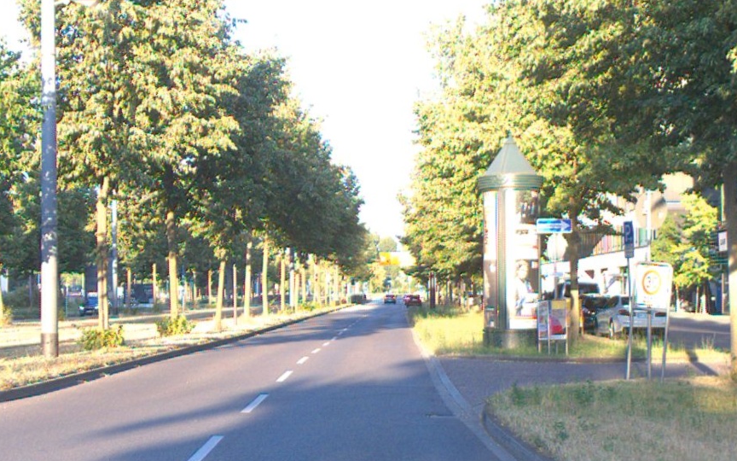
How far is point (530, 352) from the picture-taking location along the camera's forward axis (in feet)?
104

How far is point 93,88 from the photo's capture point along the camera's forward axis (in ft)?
102

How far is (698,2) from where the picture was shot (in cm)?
2026

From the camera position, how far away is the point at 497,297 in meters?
36.1

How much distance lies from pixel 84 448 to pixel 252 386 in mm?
9244

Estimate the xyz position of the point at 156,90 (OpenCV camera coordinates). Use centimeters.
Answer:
(-477, -300, 3093)

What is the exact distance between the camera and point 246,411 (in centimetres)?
1796

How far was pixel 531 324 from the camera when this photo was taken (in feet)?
118

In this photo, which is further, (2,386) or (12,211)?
(12,211)

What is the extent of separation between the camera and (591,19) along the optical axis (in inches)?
777

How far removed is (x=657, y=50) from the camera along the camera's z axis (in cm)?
1964

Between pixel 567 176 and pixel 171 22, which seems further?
pixel 567 176

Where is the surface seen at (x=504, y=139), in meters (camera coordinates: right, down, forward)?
(3.77, -2.39, 38.65)

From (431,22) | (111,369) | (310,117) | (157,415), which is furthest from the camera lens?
(310,117)

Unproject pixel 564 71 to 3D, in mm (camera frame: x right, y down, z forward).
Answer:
(3150, -2444, 22523)

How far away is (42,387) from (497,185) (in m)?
18.3

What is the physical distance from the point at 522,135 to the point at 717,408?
910 inches

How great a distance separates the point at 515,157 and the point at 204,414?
20.4 metres

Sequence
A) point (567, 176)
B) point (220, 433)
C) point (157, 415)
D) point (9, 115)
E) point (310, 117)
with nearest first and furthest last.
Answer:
point (220, 433), point (157, 415), point (9, 115), point (567, 176), point (310, 117)

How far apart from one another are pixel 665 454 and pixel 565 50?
36.3 feet

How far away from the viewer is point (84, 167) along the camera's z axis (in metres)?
30.5

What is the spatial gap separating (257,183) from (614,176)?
1696 cm
